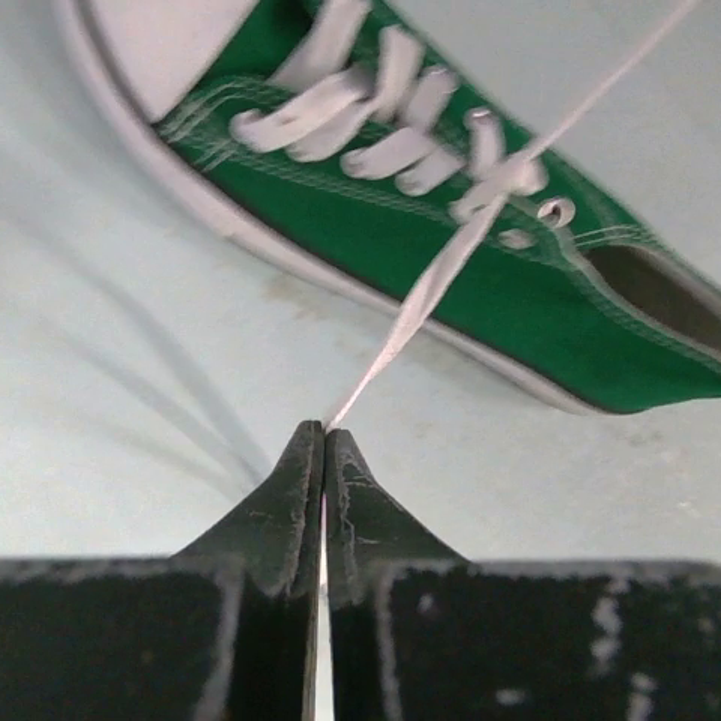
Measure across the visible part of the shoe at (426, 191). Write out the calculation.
Actual size ≈ 7.5 cm
Edges: (343, 293), (495, 107)
Size in the image = √((495 - 343)² + (293 - 107)²) = 240 px
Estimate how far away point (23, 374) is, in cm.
21.8
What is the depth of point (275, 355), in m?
0.239
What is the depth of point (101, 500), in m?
0.228
